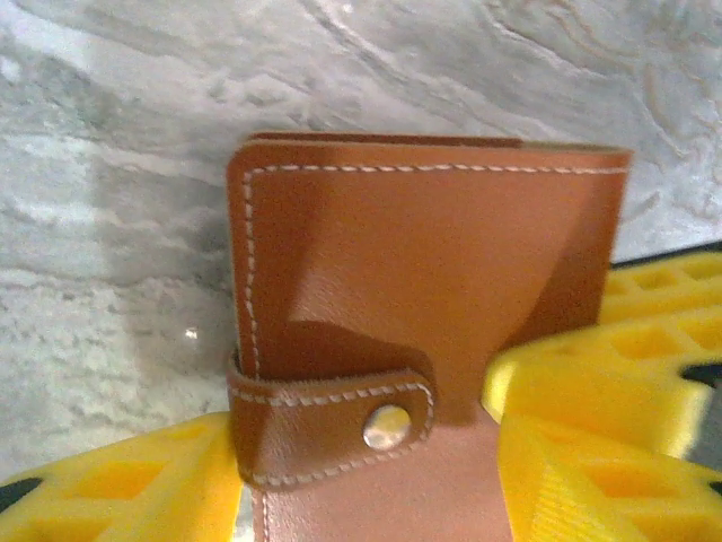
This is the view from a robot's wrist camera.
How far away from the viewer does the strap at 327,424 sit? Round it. 8 centimeters
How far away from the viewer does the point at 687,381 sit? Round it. 7 centimeters
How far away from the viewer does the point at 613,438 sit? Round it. 8 centimeters
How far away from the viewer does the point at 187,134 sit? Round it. 7 centimeters
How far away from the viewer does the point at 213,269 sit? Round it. 9 centimeters
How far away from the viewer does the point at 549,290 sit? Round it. 9 centimeters
